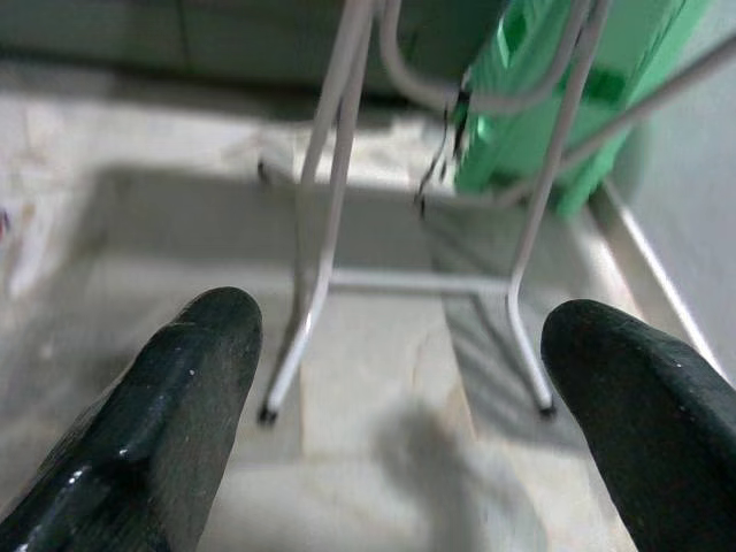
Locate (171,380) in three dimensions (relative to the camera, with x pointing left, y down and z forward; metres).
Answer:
(0.028, 0.014, 0.063)

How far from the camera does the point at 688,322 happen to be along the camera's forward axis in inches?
38.15

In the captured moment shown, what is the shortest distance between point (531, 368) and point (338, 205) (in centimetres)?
46.2

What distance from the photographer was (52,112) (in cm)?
100.1

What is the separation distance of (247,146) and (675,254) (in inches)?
38.85

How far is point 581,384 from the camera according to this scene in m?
0.089

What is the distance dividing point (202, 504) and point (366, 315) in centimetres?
79.9

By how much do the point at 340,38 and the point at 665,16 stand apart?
26.27 inches

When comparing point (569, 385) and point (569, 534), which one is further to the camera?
point (569, 534)

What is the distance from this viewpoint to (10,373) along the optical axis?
0.707 meters

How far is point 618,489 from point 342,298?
811mm

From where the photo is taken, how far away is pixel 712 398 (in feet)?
0.204

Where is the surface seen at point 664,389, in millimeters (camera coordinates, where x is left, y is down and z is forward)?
(-40, 16, 66)

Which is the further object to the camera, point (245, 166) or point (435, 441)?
point (245, 166)

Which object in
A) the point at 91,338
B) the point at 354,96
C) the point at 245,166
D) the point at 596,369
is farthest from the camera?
the point at 245,166

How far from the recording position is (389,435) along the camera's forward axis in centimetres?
75.6

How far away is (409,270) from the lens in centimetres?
97.1

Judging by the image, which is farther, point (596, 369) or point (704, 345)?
point (704, 345)

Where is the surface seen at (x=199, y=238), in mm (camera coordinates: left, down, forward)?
(342, -74, 897)

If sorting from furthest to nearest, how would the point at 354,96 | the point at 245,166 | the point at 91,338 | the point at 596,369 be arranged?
the point at 245,166, the point at 91,338, the point at 354,96, the point at 596,369

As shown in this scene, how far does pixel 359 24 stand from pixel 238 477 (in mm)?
616

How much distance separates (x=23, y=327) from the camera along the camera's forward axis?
0.756 metres

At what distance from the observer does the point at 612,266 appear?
1116mm
